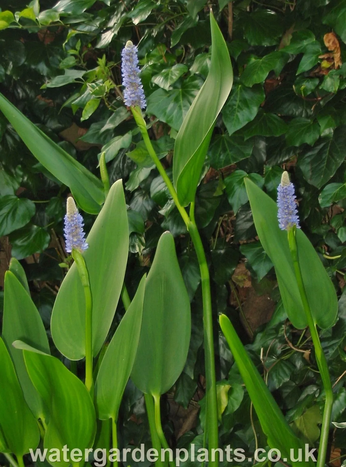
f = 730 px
Would you say the green lance-shaped leaf located at (201, 120) sits under 48 in away from the camera?
Options: No | Yes
Yes

Which is nearer to the camera, would you say: the brown dead leaf located at (333, 48) or the clustered florets located at (132, 77)?
Options: the brown dead leaf | the clustered florets
the clustered florets

closer one? the green stem located at (87, 317) / the surface at (222, 396)
Options: the green stem located at (87, 317) | the surface at (222, 396)
the green stem located at (87, 317)

Looking at this photo, what's the depth of the surface at (177, 331)?
Options: 81.2 in | 25.9 in | 55.5 in | 37.9 in
37.9 in

Estimate how far the green stem located at (87, 317) lies from the green lance-shaped leaf located at (201, 120) in the physical scene.
Options: 10.5 in | 23.0 in
10.5 in

How far is the clustered florets located at (132, 77) located from the brown dead leaf located at (333, 48)?
Options: 48.2 in | 17.4 in | 10.4 in | 29.0 in
17.4 in

